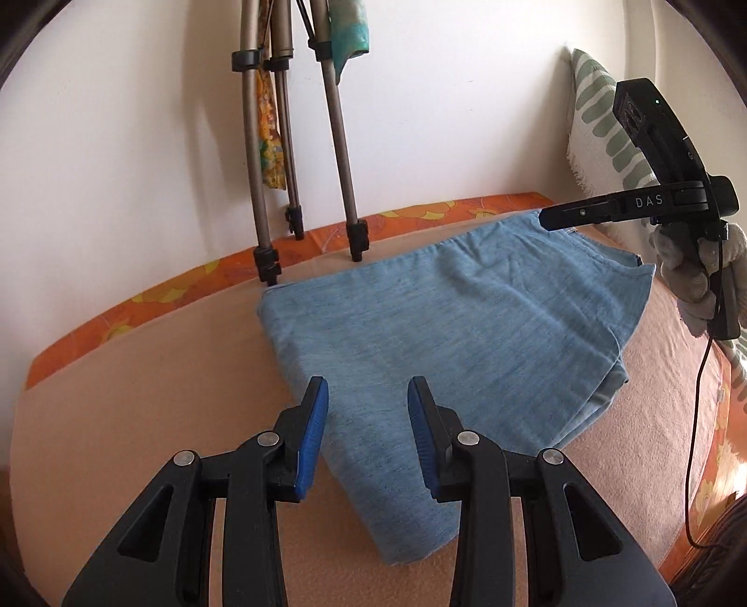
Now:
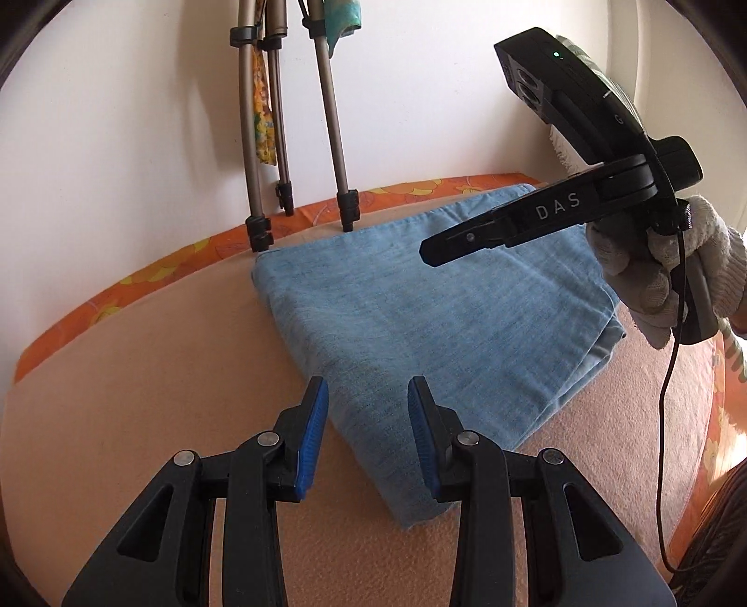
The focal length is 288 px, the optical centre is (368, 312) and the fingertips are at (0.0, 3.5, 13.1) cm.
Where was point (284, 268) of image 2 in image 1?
[289, 307]
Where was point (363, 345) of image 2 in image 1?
[361, 396]
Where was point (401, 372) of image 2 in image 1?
[395, 425]
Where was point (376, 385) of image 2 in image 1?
[369, 441]
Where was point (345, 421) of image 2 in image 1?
[339, 471]
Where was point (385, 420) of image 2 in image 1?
[376, 475]
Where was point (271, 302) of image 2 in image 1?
[275, 345]
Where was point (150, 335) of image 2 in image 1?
[160, 360]
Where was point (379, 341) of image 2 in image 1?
[378, 389]
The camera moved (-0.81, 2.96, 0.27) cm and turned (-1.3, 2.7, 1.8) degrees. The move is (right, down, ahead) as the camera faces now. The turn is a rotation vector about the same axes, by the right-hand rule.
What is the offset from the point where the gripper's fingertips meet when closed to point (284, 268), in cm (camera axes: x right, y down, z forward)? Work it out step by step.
Match in image 1: (289, 307)
Lens distortion: small
With the camera's turn undone = (289, 307) rotated by (1.3, -2.7, -1.8) degrees = (274, 303)
Parallax in y = 303 − 268 = 35 px
Pixels from centre = 303 − 312 = -9 px
Depth = (focal length × move down − pixels from centre × move ahead) / parallax = (288 × 2.96 − (-9) × 0.27) / 35 = (852.48 − (-2.43)) / 35 = 854.91 / 35 = 24.4 cm
Right of the camera ≈ -7.4 cm
Down from the camera ≈ -3.9 cm
From the fingertips = (right, down, depth) − fingertips = (-7.4, -3.9, 24.4) − (0.0, 3.5, 13.1) = (-7.4, -7.4, 11.3) cm
Is that point where the fingertips would close? no
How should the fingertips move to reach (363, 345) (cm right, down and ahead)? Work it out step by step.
Match in image 1: (361, 396)
Lens distortion: small
With the camera's turn undone = (361, 396) rotated by (1.3, -2.7, -1.8) degrees = (350, 390)
Parallax in y = 390 − 345 = 45 px
Pixels from centre = 390 − 312 = 78 px
Depth = (focal length × move down − pixels from centre × move ahead) / parallax = (288 × 2.96 − 78 × 0.27) / 45 = (852.48 − 21.06) / 45 = 831.42 / 45 = 18.5 cm
Right of the camera = (x − centre x) × depth / focal length = (363 − 368) × 18.5 / 288 = -0.3 cm
Down from the camera = (y − centre y) × depth / focal length = (345 − 312) × 18.5 / 288 = 2.1 cm
From the fingertips = (right, down, depth) − fingertips = (-0.3, 2.1, 18.5) − (0.0, 3.5, 13.1) = (-0.3, -1.4, 5.4) cm
Is that point where the fingertips would close? no
